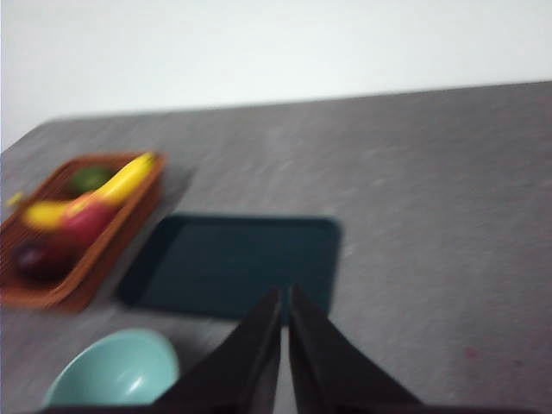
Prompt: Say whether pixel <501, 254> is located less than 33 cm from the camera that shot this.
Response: No.

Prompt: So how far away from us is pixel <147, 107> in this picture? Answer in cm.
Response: 89.4 cm.

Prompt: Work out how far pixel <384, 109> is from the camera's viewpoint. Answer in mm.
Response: 706 mm.

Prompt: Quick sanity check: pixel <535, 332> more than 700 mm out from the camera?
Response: No.

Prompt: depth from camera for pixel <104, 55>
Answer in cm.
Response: 82.9 cm.

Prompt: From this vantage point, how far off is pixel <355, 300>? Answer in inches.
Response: 16.5 in.

